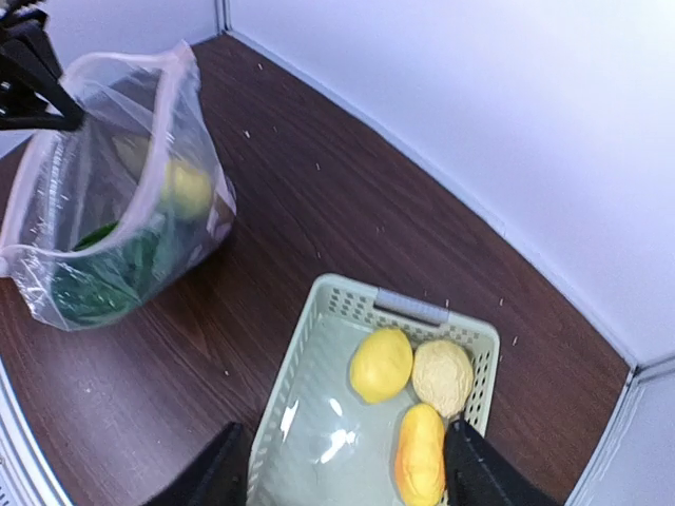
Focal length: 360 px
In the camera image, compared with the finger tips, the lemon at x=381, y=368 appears higher.
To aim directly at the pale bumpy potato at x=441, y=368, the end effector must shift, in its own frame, down.
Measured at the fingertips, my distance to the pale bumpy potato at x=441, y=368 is 281 millimeters.
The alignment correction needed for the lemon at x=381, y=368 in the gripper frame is 37 millimeters to the right and 165 millimeters down.
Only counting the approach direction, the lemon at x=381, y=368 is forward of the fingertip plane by 212 millimeters.
